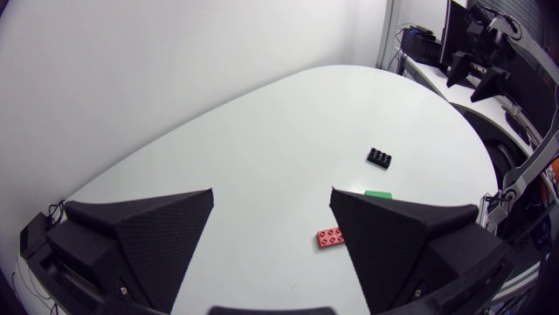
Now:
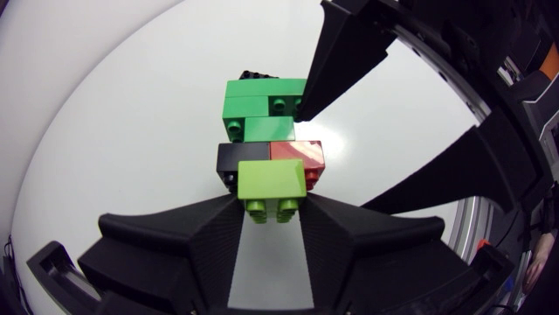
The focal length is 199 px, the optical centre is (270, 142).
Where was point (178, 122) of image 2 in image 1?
[334, 169]
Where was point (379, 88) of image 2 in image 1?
[435, 167]
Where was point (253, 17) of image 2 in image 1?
[364, 106]
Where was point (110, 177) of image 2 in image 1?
[280, 193]
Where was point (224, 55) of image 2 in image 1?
[353, 132]
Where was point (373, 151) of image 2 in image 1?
[431, 200]
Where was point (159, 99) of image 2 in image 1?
[316, 151]
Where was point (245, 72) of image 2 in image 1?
[373, 148]
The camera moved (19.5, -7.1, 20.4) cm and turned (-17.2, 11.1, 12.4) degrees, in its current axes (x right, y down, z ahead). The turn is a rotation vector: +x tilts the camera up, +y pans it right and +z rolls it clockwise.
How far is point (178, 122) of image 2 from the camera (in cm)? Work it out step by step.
In image 1: (334, 169)
Lens distortion: too large to triangulate
Depth by eye ≈ 27.3 cm
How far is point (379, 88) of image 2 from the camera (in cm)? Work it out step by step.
In image 1: (435, 167)
Lens distortion: too large to triangulate
Depth by eye ≈ 29.8 cm
